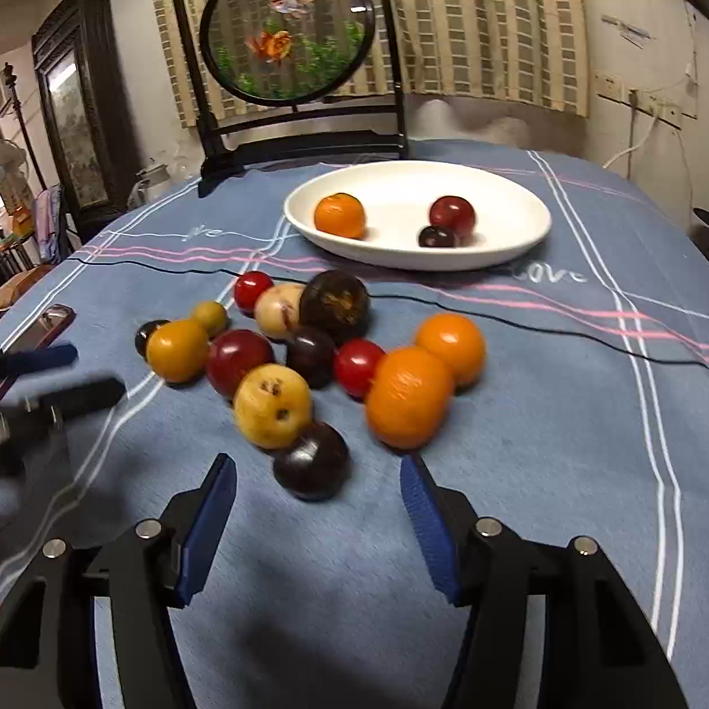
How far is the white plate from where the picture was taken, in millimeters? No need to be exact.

304

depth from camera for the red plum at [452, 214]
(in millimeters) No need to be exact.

246

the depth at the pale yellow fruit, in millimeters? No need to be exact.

151

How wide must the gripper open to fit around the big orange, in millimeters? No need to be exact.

34

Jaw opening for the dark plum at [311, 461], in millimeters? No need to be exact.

32

